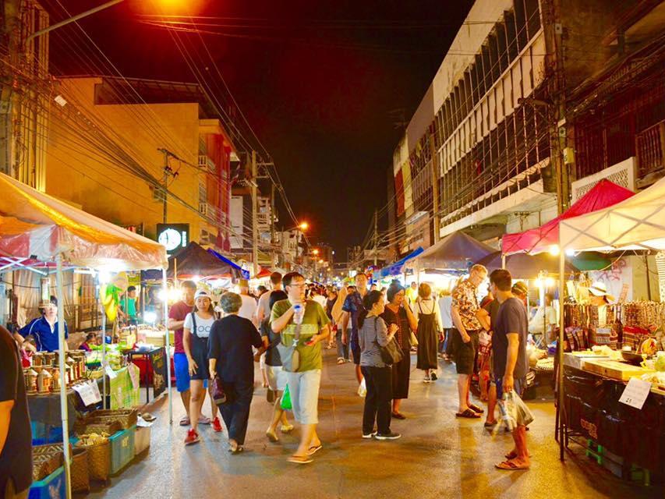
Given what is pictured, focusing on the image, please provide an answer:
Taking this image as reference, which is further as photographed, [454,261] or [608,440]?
[454,261]

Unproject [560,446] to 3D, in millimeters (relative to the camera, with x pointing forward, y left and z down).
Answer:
(6024, -2631, 2267)

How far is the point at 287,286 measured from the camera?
6.60m

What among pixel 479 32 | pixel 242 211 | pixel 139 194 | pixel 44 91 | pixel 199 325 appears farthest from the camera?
pixel 242 211

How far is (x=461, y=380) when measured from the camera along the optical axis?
27.5 feet

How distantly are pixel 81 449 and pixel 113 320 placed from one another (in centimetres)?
541

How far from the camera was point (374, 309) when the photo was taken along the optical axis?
283 inches

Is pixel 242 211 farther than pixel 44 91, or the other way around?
pixel 242 211

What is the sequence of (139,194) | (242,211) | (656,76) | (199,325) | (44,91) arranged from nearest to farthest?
(199,325) → (44,91) → (656,76) → (139,194) → (242,211)

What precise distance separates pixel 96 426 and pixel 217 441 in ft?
5.31

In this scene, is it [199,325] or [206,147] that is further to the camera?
[206,147]

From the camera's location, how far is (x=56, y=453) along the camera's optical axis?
505 centimetres

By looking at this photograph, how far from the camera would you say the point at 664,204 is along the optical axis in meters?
4.56

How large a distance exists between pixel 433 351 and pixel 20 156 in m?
8.40

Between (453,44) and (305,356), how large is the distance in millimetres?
28362

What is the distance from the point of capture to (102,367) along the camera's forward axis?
8022 millimetres

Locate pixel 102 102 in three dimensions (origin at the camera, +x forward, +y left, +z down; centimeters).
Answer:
(3172, 1357, -868)

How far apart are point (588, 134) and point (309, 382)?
1294cm

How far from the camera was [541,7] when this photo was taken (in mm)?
14054

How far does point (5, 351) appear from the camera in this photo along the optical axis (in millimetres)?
2841

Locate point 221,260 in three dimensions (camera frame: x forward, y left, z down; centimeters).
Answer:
(1353, 282, 27)

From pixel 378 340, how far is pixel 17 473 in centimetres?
463

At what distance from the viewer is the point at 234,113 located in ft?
132
